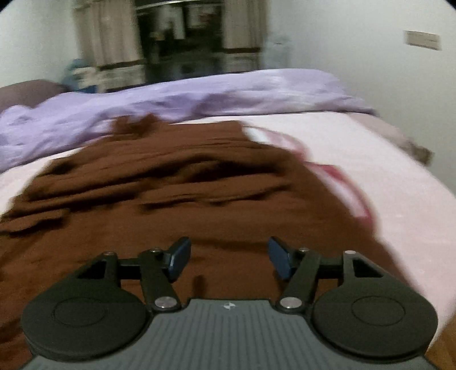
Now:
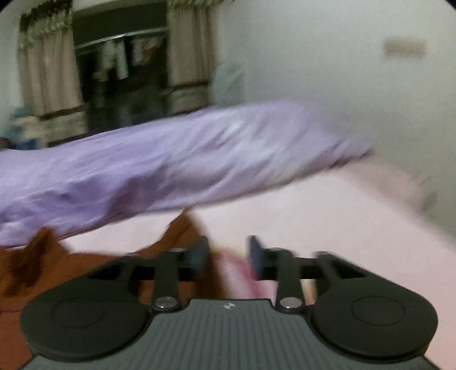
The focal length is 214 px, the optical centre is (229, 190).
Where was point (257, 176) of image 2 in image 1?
[285, 104]
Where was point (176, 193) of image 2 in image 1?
[235, 107]
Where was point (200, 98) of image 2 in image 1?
[251, 63]
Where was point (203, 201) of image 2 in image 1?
[250, 113]
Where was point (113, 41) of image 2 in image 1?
[169, 6]
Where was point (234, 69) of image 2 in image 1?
[284, 41]
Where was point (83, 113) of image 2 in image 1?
[142, 66]
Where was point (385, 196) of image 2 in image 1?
[368, 128]
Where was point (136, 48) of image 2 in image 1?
[192, 13]
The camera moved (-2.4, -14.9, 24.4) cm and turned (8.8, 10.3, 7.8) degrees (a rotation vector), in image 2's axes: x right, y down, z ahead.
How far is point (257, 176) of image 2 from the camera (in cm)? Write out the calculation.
Same point in image 1: (285, 104)
Lens distortion: too large to triangulate
Depth by eye ≈ 39.3 cm
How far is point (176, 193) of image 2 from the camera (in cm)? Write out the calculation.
Same point in image 1: (235, 107)
Lens distortion: too large to triangulate
Depth by eye ≈ 37.1 cm
